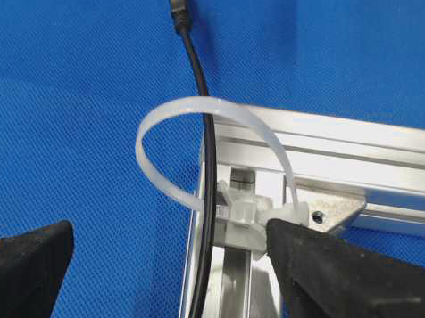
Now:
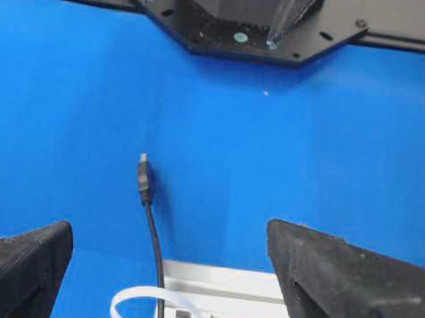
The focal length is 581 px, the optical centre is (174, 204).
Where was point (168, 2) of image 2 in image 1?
out of view
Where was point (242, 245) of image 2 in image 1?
[316, 96]
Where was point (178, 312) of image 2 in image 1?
[234, 170]
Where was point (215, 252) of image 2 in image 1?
[279, 104]
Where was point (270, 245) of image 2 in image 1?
on the gripper
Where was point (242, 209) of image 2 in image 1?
[315, 50]
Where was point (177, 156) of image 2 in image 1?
out of view
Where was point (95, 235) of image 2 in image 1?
[109, 78]
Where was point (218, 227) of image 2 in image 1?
[282, 72]
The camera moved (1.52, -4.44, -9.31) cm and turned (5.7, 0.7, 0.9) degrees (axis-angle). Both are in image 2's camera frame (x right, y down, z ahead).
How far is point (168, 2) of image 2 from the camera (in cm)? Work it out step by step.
Match in image 1: out of view, so can't triangulate
Depth by eye: about 42.7 cm
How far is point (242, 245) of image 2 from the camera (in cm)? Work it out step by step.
Match in image 1: (316, 96)
Lens distortion: small
With the camera's turn undone = (316, 96) rotated by (-5.7, -0.7, -0.9) degrees = (305, 153)
Parallax in y = 153 - 245 = -92 px
Pixels from centre = 153 - 204 = -51 px
Depth = (focal length * move down - pixels from centre * move ahead) / parallax = (581 * (-4.44) - (-51) * (-9.31)) / (-92) = (-2579.64 - 474.81) / (-92) = -3054.45 / (-92) = 33.2 cm
